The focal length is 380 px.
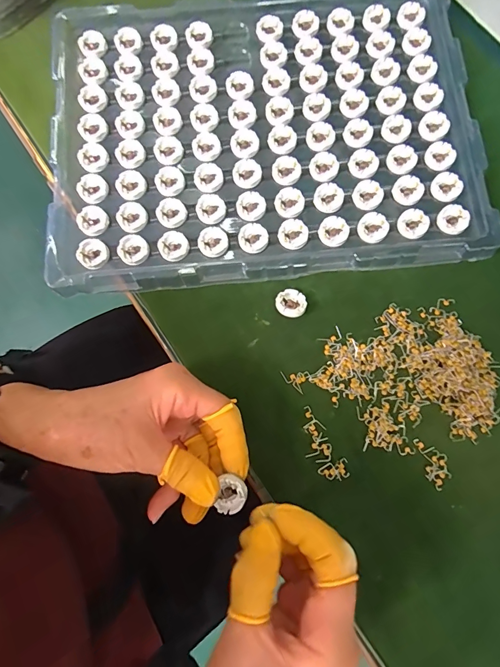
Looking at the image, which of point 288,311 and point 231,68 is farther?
point 231,68

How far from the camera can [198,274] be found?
0.29 m

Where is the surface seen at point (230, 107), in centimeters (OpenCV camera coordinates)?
(-1.6, -19.0, 31.0)

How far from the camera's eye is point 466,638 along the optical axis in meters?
0.25

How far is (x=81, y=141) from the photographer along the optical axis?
31.9cm

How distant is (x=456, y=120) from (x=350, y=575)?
33.6cm

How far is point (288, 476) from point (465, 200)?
0.822 ft

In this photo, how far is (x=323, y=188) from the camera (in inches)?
11.55

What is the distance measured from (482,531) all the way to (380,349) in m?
0.14

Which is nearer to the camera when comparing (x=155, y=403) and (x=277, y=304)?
(x=155, y=403)

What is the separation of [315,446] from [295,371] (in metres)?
0.06

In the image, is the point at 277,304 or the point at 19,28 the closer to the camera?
the point at 277,304

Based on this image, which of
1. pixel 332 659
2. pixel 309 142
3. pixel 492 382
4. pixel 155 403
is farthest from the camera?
pixel 309 142

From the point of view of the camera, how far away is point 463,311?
0.921ft

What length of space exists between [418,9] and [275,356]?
33.2 cm

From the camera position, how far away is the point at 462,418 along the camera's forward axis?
0.27 metres

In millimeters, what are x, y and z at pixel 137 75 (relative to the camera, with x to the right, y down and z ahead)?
(-96, -224, 323)

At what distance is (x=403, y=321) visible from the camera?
0.28 m

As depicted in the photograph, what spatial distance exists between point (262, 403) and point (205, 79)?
276mm

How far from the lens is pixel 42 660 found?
0.829ft

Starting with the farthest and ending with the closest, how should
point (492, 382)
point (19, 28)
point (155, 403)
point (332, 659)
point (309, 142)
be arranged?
point (19, 28), point (309, 142), point (492, 382), point (155, 403), point (332, 659)

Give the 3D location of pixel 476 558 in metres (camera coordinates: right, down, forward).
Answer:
(0.154, 0.152, 0.253)

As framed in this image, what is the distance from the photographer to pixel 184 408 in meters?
0.23
